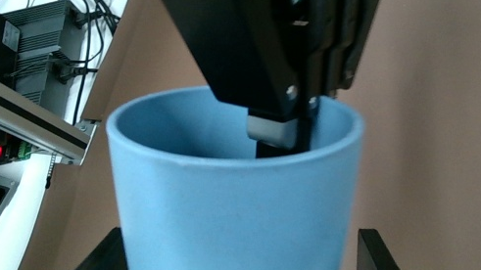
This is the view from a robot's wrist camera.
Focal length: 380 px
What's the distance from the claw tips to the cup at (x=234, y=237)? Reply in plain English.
The separation between the fingertips and the cup at (x=234, y=237) measures 59 millimeters.
